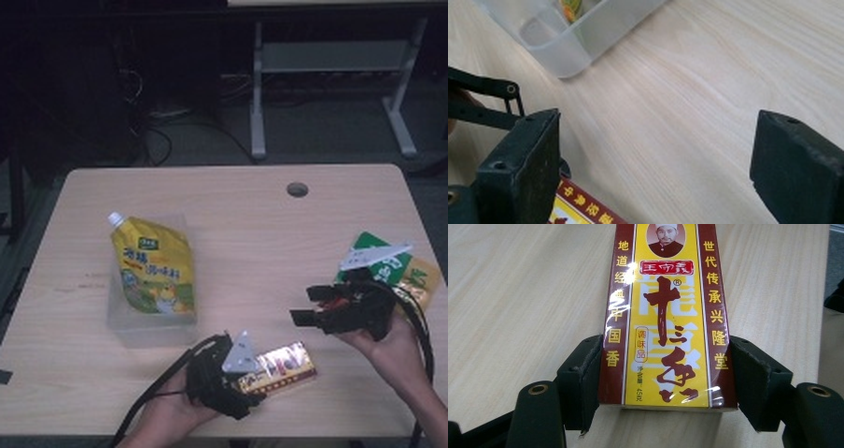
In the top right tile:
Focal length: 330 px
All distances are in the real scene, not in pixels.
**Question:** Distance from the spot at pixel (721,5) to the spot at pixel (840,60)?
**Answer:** 4.2 inches

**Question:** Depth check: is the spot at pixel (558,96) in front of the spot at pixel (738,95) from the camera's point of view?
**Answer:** no

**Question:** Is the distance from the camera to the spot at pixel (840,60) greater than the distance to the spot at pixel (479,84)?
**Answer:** yes

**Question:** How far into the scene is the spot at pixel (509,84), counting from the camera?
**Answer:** 7.9 inches

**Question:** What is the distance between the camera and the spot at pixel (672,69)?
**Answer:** 10.4 inches

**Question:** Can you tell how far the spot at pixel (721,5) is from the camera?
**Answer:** 11.4 inches

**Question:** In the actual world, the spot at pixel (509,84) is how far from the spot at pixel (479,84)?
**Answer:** 0.7 inches

